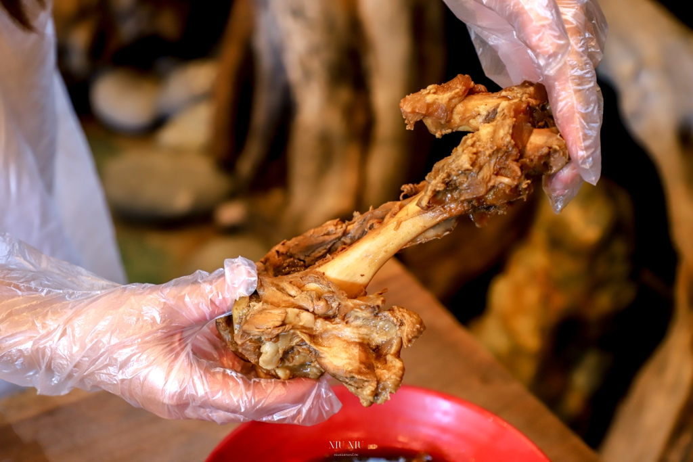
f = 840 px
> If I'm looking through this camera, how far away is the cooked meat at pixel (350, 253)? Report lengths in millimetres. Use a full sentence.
The cooked meat at pixel (350, 253) is at a depth of 513 mm.
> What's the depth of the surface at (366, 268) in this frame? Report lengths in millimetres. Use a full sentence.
The range from the camera to the surface at (366, 268) is 511 mm.
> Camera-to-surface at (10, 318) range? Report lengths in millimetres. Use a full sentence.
Measured from the camera, the surface at (10, 318) is 498 mm away.
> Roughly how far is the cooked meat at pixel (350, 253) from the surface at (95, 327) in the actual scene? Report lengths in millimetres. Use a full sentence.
Going straight from the cooked meat at pixel (350, 253) to the surface at (95, 327) covers 158 mm.
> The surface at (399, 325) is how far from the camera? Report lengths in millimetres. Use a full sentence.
Seen from the camera, the surface at (399, 325) lies at a depth of 487 mm.
